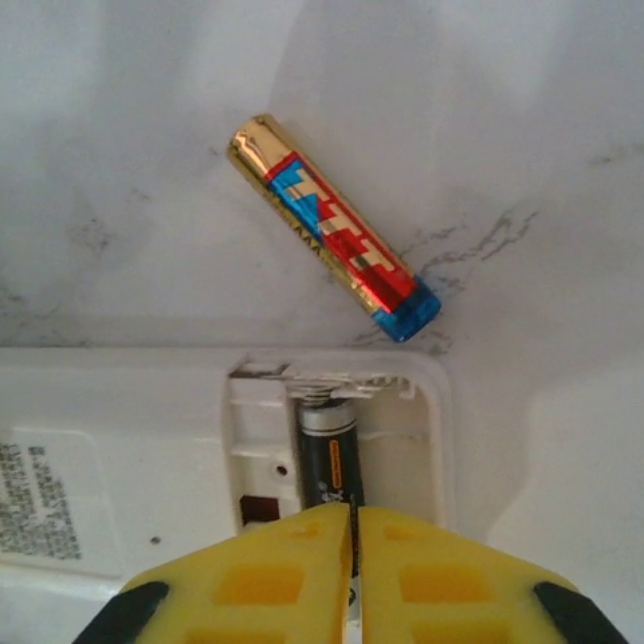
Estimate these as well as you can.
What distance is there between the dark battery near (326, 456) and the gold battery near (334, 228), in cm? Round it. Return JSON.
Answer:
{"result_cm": 4}
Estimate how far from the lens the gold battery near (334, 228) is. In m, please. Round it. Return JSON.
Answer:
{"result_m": 0.08}
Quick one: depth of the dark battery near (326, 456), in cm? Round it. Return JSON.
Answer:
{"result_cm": 9}
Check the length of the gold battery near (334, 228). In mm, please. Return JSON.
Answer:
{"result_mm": 42}
